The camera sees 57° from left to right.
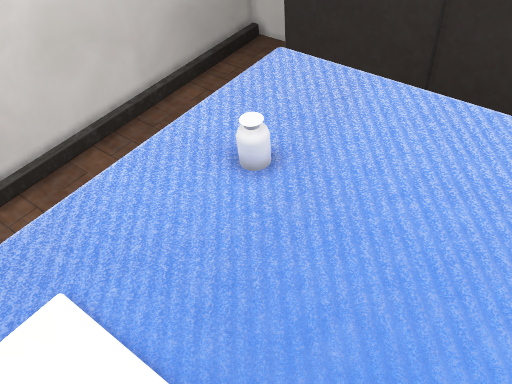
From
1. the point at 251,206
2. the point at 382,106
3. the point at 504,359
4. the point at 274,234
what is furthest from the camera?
the point at 382,106

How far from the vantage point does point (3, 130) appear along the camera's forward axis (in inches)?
73.96

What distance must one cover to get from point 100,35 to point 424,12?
1362 millimetres

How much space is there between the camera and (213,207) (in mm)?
800

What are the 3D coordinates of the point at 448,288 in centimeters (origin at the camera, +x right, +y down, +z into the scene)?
(27.0, 13.5, 65.4)

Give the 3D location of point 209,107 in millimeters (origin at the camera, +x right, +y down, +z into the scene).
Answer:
(-101, -184, 1018)

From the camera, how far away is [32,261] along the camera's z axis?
744 mm

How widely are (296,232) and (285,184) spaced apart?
113 mm

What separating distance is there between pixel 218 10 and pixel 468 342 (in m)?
2.366

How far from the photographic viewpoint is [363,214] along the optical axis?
2.507 ft

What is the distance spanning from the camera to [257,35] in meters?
2.832

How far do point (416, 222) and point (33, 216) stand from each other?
1617 mm

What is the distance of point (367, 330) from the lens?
2.027 feet

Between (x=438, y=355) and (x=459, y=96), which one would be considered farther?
(x=459, y=96)

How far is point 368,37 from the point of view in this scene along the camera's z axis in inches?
63.34

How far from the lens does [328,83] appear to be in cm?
105.2

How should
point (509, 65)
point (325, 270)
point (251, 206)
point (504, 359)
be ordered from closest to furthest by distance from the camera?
point (504, 359) < point (325, 270) < point (251, 206) < point (509, 65)

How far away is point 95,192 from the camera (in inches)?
33.43

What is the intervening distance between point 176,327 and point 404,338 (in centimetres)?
30.4

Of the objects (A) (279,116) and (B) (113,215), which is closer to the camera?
(B) (113,215)

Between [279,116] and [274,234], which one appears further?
[279,116]

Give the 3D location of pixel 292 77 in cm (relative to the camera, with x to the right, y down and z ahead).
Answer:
(8.5, -26.5, 108.1)

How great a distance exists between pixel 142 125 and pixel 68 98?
1.180 feet
